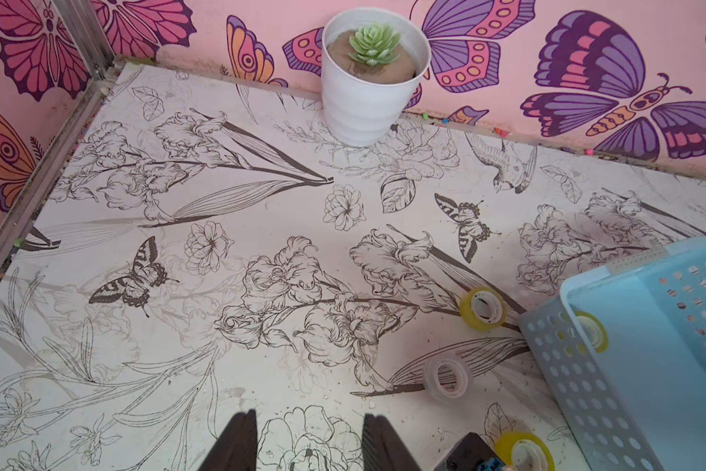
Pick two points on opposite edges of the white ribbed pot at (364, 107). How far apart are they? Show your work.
Physical size ~ 12.3 cm
Edges: (321, 75), (419, 78)
Size in pixels = sqrt((419 - 321)**2 + (78 - 75)**2) = 98 px
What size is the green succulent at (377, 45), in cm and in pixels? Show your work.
Physical size ~ 5.3 cm
Edges: (351, 45), (396, 45)
Size in pixels = 396 - 351 = 45 px
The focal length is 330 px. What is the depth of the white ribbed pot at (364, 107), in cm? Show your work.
Distance = focal length * physical size / size in pixels = 330 * 12.3 / 98 = 41.4 cm
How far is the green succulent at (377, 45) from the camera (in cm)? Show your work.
Distance = focal length * physical size / size in pixels = 330 * 5.3 / 45 = 38.9 cm
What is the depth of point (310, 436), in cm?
31.8
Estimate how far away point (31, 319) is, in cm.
34.1
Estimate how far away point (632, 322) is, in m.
0.39
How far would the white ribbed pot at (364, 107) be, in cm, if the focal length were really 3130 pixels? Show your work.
Distance = focal length * physical size / size in pixels = 3130 * 12.3 / 98 = 392.8 cm
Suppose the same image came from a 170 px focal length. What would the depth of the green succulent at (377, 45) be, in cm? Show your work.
Distance = focal length * physical size / size in pixels = 170 * 5.3 / 45 = 20.0 cm
